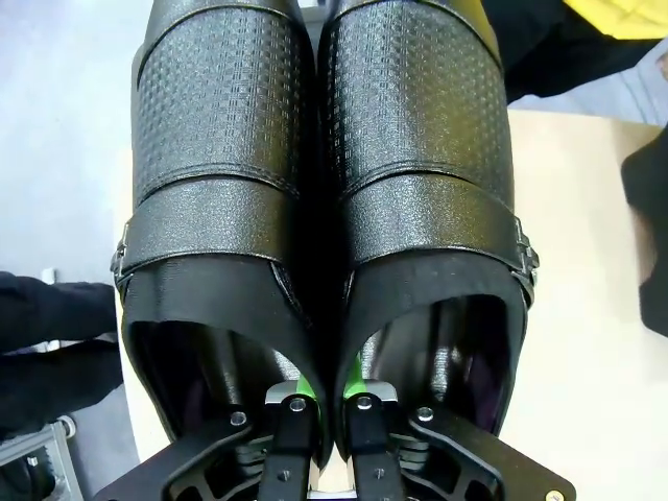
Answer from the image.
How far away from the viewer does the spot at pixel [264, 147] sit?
approx. 11.4 centimetres
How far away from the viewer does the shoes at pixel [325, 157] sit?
approx. 13.2 centimetres
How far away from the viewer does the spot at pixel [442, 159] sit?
approx. 11.0 centimetres
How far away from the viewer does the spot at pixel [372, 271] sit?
approx. 10.5 centimetres
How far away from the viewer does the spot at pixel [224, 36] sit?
approx. 11.4 centimetres
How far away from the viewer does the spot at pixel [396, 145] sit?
approx. 11.2 centimetres
